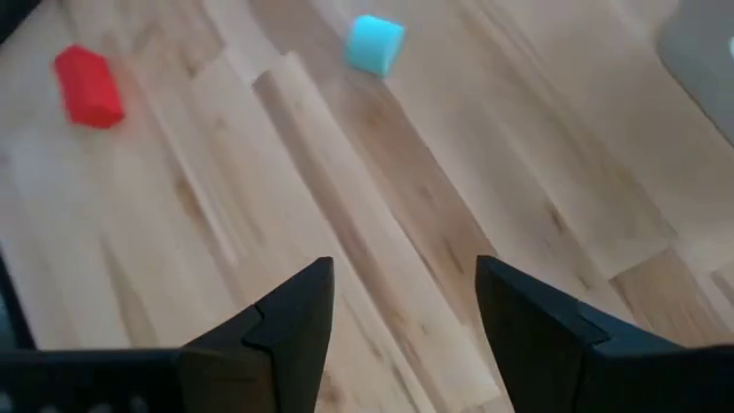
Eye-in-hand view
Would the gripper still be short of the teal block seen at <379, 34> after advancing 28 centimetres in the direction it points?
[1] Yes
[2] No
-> [2]
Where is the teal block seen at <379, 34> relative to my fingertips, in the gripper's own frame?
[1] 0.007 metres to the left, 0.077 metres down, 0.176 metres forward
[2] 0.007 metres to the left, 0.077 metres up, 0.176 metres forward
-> [2]
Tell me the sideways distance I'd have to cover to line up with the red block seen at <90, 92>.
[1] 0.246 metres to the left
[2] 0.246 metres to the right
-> [1]
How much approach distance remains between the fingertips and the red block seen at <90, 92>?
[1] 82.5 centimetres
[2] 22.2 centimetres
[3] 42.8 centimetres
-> [2]
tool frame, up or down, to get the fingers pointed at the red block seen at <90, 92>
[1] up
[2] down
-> [1]
